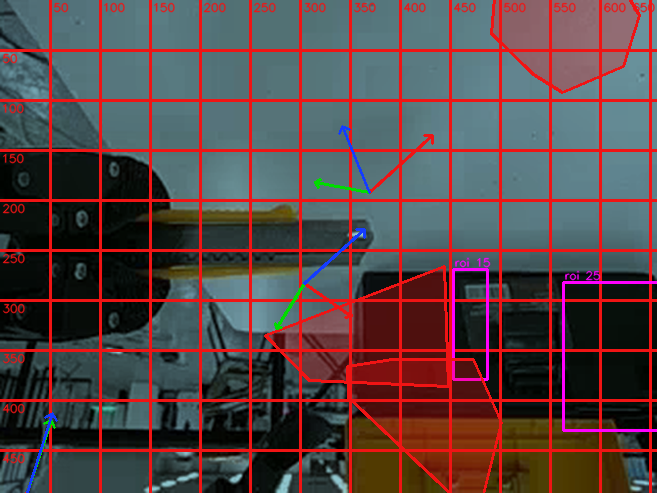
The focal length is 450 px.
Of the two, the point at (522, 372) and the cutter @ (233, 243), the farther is the point at (522, 372).
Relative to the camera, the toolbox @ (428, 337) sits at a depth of 47cm.
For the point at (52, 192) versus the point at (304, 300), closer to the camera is the point at (52, 192).
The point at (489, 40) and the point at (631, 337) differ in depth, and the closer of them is the point at (489, 40).
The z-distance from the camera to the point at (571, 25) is 21cm.
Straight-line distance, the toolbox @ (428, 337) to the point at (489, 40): 32cm.
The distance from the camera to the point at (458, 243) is 44cm.
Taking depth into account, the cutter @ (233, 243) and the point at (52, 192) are 8cm apart.
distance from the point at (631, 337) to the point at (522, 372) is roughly 13cm
